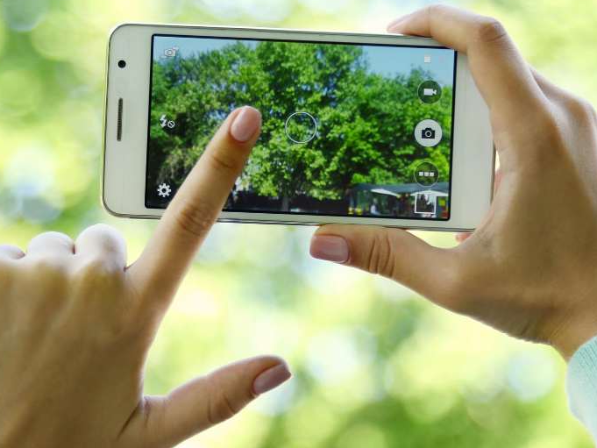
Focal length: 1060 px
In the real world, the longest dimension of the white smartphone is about 14 centimeters.
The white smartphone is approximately 7 centimeters in width.
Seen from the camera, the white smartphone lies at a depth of 39 centimeters.
